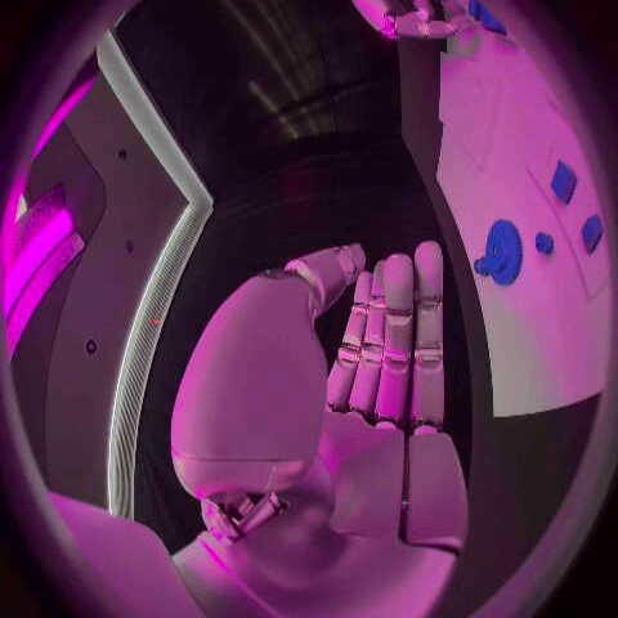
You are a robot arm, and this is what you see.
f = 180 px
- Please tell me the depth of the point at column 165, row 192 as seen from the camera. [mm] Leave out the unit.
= 1135
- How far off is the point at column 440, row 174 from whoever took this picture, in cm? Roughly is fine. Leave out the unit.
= 27
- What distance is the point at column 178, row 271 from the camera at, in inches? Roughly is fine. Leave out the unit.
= 49
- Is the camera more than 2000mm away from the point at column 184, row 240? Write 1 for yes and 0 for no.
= 0
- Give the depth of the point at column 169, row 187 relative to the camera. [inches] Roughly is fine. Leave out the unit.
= 46
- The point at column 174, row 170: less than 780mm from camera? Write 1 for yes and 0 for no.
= 0
